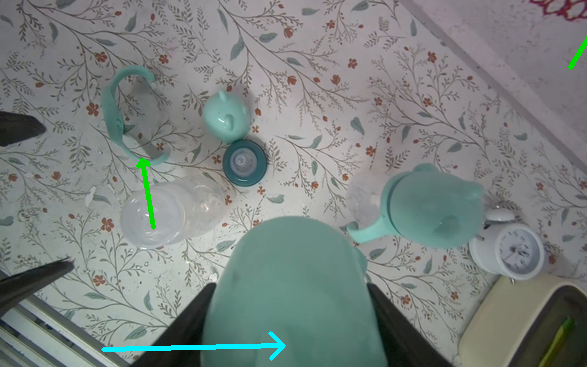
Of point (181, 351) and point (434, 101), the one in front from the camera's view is point (181, 351).
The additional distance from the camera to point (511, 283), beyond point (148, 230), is 6.2 inches.
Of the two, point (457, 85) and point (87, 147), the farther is point (457, 85).
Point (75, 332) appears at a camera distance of 11.9 inches.
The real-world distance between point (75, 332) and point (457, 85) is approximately 28.5 inches.
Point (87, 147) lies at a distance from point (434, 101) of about 22.5 inches.
